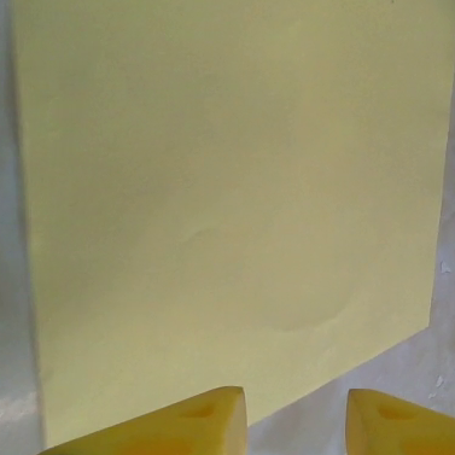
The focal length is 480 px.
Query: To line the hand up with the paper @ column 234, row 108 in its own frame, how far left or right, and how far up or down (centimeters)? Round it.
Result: Left 2 centimeters; up 5 centimeters.
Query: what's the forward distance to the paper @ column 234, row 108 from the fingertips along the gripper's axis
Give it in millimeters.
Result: About 68 millimeters.
